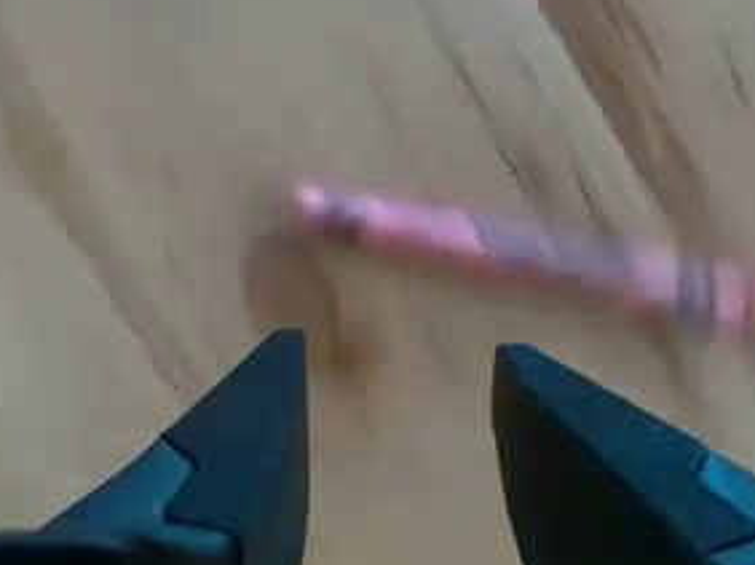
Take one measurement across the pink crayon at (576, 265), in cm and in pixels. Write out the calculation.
True size ≈ 8.2 cm
Endpoints: (295, 204), (751, 303)
Size in the image = √((751 - 295)² + (303 - 204)²) = 467 px
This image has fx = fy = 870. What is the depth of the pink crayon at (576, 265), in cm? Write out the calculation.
Depth = focal length · true size / size in the image = 870 · 8.2 / 467 = 15.3 cm
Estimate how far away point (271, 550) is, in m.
0.074
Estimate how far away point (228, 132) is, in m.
0.162
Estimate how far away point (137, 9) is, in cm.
16.3
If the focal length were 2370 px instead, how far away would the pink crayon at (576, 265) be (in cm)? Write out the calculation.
Depth = focal length · true size / size in the image = 2370 · 8.2 / 467 = 41.6 cm
